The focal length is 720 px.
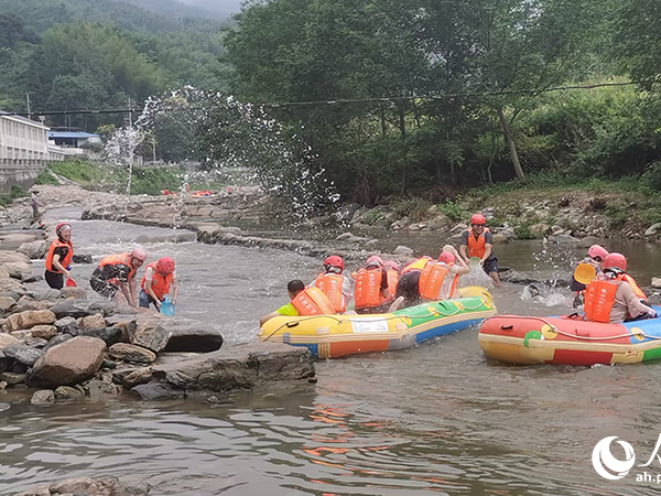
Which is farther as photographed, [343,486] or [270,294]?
[270,294]

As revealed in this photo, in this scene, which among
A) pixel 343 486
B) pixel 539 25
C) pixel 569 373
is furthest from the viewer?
pixel 539 25

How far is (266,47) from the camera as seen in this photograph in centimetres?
3454

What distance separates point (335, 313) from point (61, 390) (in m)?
3.55

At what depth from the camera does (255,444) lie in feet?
18.0

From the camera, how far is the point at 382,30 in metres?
27.4

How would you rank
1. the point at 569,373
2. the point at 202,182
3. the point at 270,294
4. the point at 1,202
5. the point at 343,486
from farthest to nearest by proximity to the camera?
the point at 202,182 > the point at 1,202 > the point at 270,294 > the point at 569,373 > the point at 343,486

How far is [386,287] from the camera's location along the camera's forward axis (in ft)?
34.5

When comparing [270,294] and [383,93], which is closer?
[270,294]

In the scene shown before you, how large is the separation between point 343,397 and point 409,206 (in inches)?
827

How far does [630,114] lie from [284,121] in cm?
1511

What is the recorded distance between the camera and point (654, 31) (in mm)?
18156

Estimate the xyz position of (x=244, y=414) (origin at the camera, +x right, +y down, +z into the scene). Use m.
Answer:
(-0.75, 1.45, 6.28)

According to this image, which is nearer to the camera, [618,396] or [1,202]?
[618,396]

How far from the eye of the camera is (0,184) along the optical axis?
4444cm

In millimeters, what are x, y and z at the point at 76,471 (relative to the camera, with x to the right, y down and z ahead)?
(-1723, 1517, 4966)

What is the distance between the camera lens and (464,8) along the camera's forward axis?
2576cm

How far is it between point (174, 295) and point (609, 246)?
40.6ft

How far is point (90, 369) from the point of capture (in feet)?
23.2

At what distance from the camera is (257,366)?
7.09 m

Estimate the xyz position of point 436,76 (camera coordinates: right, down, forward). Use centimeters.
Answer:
(406, -654, 2719)

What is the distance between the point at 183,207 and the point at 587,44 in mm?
22072

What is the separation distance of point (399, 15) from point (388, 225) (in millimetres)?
7999
